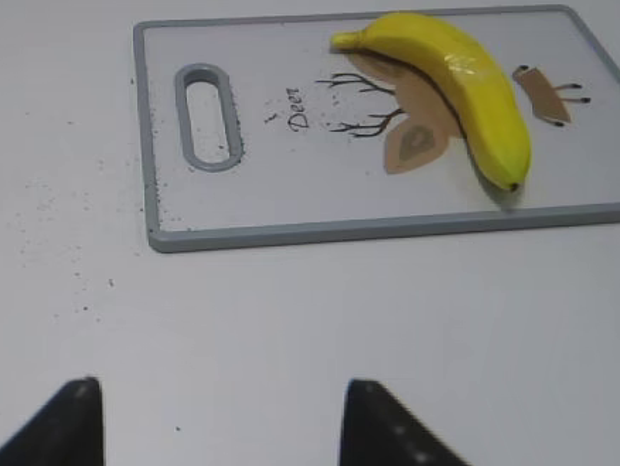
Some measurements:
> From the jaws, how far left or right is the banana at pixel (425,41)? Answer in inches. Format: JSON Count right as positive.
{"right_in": 5.7}
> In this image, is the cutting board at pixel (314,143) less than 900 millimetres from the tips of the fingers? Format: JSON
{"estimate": true}
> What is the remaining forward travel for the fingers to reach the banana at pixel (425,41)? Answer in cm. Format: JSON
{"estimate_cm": 40.2}
